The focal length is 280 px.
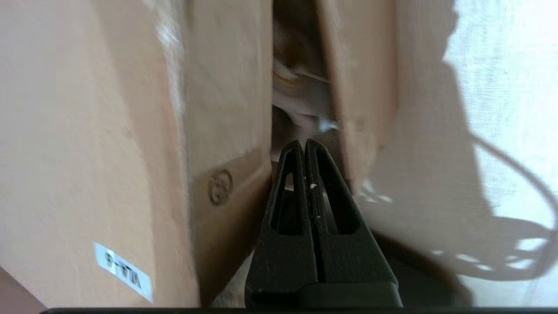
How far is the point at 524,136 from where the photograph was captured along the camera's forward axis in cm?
25.5

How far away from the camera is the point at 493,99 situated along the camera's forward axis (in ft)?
0.811

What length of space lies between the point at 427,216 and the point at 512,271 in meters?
0.117

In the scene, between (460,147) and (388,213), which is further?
(388,213)

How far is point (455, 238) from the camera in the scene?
367mm

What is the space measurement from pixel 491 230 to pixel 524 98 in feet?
0.568

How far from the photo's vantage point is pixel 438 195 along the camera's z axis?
345 mm

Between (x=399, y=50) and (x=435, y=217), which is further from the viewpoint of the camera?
(x=435, y=217)

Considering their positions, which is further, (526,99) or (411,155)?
(411,155)

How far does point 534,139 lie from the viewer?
252mm

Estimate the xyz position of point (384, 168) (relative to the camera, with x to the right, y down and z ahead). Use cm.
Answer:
(13.5, 1.3, 36.0)

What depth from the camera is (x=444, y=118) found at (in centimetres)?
28.0

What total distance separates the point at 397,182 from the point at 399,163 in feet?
0.112

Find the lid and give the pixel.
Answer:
(87,131)

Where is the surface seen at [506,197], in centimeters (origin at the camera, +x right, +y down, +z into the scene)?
(24.6, 4.3, 30.0)

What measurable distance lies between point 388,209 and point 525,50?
9.77 inches

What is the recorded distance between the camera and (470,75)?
0.798ft

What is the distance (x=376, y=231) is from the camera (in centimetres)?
43.4
